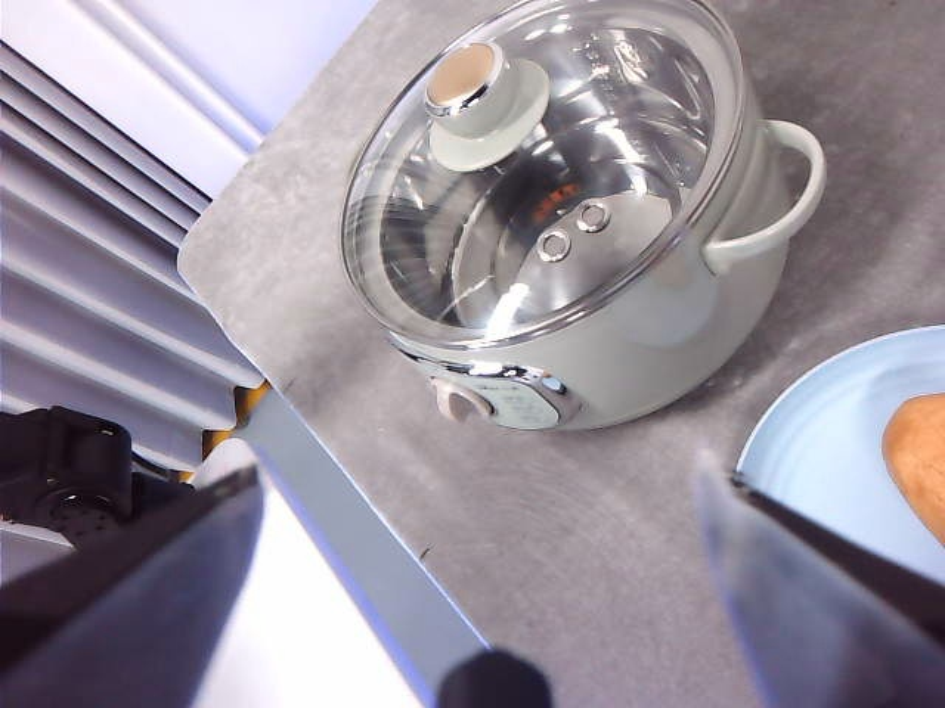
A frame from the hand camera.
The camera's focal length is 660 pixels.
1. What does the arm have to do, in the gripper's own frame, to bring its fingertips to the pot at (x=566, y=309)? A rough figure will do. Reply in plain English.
In the end effector's own frame, reaching the pot at (x=566, y=309) takes a move of 4 centimeters to the right, 2 centimeters down and 18 centimeters forward.
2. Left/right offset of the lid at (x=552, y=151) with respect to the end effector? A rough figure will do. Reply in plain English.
The lateral move that lines the hand up with the lid at (x=552, y=151) is 5 centimeters to the right.
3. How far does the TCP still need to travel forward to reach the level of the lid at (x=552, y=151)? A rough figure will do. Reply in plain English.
The lid at (x=552, y=151) lies ahead of the gripper tips, along the gripper axis, by 37 centimeters.
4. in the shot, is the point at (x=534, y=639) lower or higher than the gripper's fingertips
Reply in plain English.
The point at (x=534, y=639) is lower in the shot.
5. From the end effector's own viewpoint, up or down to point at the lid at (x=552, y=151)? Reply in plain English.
In the gripper's camera frame, the direction toward the lid at (x=552, y=151) is up.
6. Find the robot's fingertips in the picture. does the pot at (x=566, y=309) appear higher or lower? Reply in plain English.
In the picture, the pot at (x=566, y=309) appears higher than the robot's fingertips.
